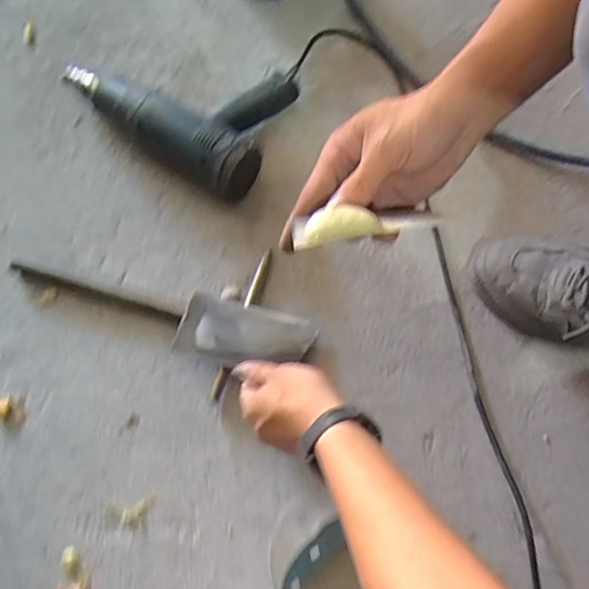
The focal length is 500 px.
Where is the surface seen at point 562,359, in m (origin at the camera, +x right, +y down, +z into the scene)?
(0.289, 0.070, 0.537)

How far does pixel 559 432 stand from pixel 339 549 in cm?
25.7

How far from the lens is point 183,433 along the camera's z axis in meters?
0.522

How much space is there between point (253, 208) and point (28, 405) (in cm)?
33.2

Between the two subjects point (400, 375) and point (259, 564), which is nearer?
point (259, 564)

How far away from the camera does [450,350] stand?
21.62 inches

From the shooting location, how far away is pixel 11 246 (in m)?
0.581

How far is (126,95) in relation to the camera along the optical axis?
57.7 centimetres

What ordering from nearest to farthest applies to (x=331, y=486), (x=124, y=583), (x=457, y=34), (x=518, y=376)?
(x=331, y=486) → (x=124, y=583) → (x=518, y=376) → (x=457, y=34)

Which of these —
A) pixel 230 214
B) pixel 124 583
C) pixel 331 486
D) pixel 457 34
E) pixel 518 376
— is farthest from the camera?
pixel 457 34

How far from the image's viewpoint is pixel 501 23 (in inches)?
13.79

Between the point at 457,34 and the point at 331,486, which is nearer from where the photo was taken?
the point at 331,486

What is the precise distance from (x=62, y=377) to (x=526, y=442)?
1.629ft

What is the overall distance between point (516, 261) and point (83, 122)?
54.3 centimetres

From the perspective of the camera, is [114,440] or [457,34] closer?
[114,440]

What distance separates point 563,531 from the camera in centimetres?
48.8

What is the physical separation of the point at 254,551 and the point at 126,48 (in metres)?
0.663

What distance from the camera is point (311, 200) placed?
13.98 inches

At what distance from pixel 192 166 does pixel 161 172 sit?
1.70 inches

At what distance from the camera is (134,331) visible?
1.811ft

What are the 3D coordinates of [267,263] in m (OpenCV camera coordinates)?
(-0.031, -0.035, 0.569)

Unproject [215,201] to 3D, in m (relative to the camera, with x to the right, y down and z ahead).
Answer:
(-0.093, -0.110, 0.588)

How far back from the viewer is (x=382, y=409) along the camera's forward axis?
1.737ft
